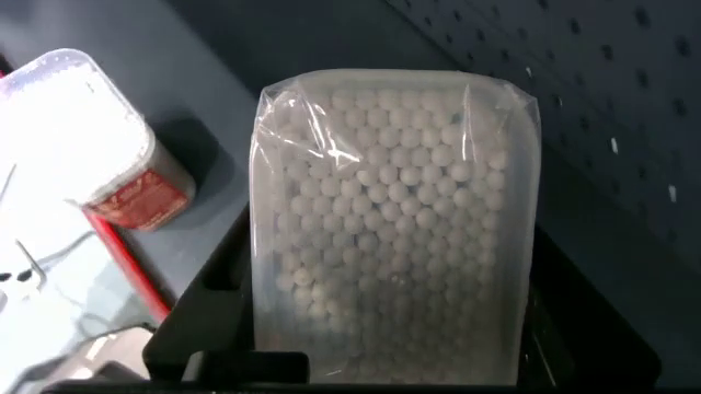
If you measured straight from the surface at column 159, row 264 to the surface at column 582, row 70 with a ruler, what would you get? 29.8 centimeters
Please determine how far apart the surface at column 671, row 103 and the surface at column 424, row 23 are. 17.8 centimeters
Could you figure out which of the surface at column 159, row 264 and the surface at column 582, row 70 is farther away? the surface at column 159, row 264
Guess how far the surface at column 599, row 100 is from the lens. 20.8 centimeters
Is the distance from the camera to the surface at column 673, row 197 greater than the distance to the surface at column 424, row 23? no
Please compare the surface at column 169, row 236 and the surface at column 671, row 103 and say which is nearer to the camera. the surface at column 671, row 103
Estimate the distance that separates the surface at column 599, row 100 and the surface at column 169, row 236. 29.4 centimeters
